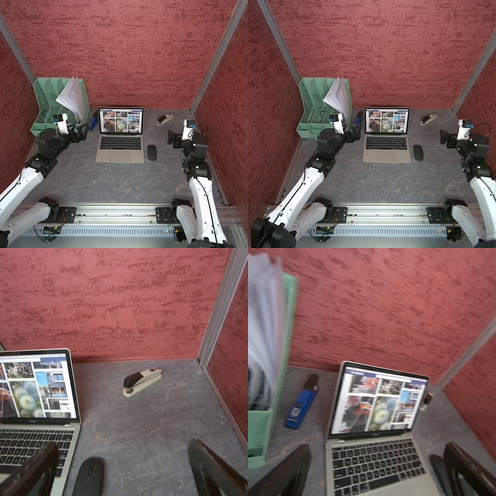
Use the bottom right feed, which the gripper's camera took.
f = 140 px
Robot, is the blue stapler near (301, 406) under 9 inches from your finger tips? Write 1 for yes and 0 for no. 0
